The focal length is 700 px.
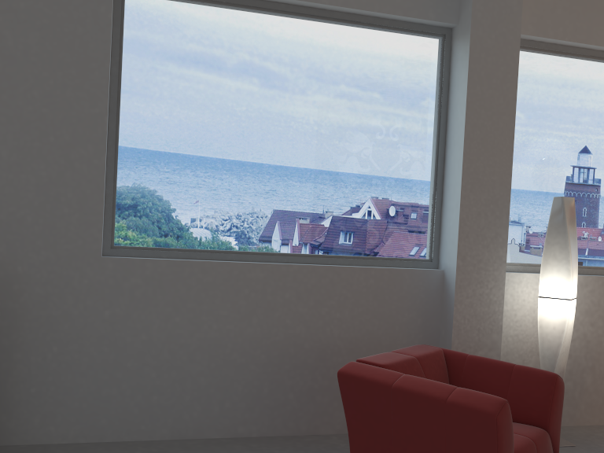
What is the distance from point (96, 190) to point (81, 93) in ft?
2.00

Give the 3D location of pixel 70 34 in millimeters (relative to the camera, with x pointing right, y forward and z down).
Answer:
(-1439, 4481, -1191)

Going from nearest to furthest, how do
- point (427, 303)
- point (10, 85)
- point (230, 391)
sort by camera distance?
point (10, 85)
point (230, 391)
point (427, 303)

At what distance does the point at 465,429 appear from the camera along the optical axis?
331 cm

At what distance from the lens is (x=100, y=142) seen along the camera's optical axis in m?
4.53

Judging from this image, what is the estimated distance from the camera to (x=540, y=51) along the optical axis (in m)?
5.40

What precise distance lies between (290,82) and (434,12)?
46.1 inches

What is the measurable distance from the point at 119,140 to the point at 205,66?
765 mm

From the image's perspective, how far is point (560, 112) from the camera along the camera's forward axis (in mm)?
5460

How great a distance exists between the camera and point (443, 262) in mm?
5121

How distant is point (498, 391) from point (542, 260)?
48.2 inches

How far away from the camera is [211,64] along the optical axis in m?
4.82

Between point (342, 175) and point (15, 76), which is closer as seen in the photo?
point (15, 76)

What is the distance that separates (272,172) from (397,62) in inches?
49.0

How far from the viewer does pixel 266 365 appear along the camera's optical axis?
4794 millimetres

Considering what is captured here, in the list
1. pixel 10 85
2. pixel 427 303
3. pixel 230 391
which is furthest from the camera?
pixel 427 303

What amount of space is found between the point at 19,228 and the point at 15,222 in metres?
0.04

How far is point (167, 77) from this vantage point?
4747 millimetres

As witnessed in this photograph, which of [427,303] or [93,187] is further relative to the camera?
[427,303]

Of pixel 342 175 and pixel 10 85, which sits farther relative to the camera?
pixel 342 175

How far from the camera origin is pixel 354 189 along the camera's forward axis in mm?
5065

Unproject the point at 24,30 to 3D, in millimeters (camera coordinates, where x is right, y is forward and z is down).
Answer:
(-1693, 4420, -1199)

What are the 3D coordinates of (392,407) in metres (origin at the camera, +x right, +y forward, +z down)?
(0.46, 3.55, 0.93)
